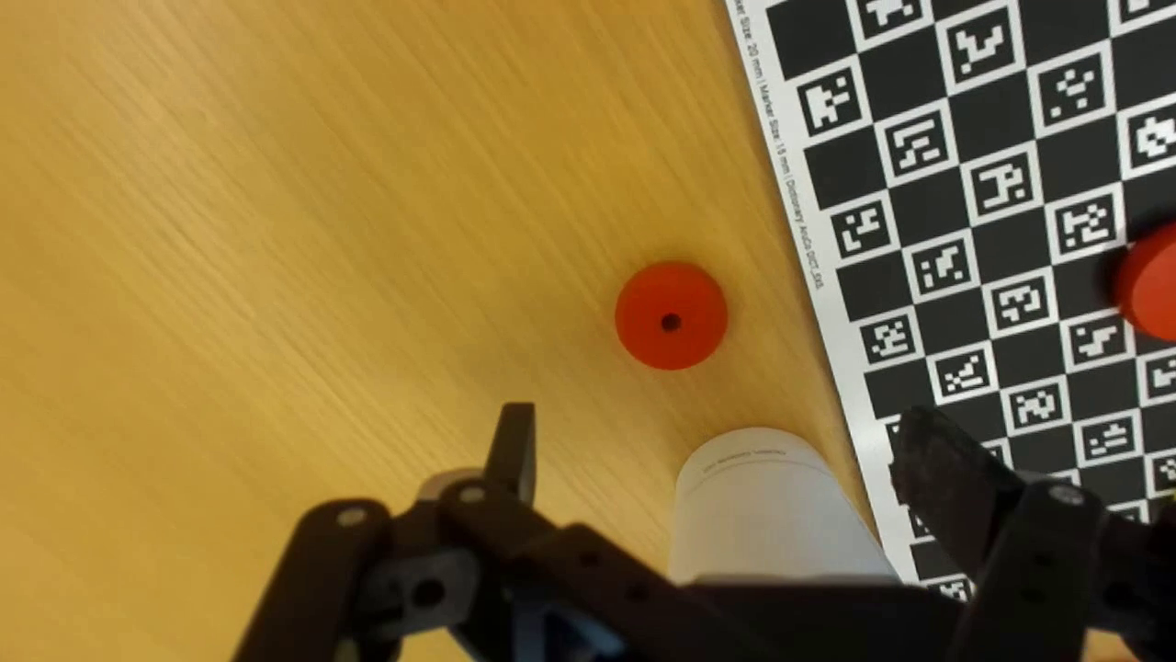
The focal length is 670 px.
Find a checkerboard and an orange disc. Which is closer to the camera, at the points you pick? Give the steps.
Checkerboard: at (969, 118), depth ≈ 19.0 cm
Orange disc: at (672, 304), depth ≈ 22.2 cm
Depths: 19.0 < 22.2
Closer to the camera: checkerboard
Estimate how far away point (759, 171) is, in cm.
21.0
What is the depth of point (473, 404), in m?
0.253
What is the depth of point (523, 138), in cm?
21.0
